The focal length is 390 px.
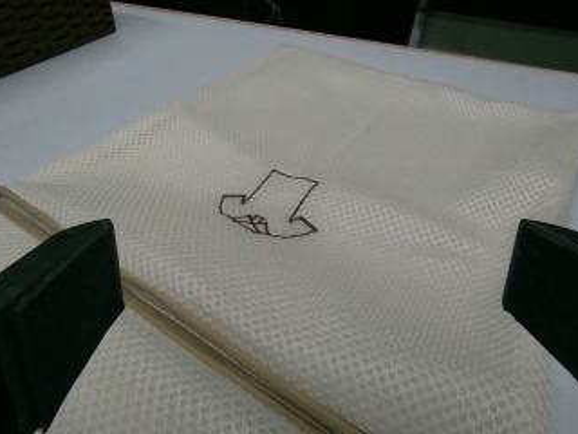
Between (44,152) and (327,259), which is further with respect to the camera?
(44,152)

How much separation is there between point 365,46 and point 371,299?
356mm

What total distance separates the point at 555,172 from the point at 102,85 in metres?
0.38

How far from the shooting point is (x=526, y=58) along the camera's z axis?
1.41m

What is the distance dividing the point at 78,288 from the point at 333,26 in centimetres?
185.8

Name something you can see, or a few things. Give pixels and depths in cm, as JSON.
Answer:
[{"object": "bag", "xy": [398, 136], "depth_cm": 29.7}]

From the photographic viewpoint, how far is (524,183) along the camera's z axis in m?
0.26

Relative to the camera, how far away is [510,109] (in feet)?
1.05

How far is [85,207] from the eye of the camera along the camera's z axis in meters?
0.22

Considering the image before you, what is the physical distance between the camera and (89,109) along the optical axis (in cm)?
32.9

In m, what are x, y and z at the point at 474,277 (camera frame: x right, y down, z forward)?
(0.095, 0.031, 0.205)

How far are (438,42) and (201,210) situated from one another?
5.201 feet

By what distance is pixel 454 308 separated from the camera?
191 millimetres

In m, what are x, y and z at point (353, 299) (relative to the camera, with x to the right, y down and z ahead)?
(0.029, 0.038, 0.182)

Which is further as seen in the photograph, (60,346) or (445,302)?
(445,302)

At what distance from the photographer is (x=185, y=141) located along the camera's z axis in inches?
11.24

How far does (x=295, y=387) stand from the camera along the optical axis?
145 millimetres

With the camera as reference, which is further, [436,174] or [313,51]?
[313,51]
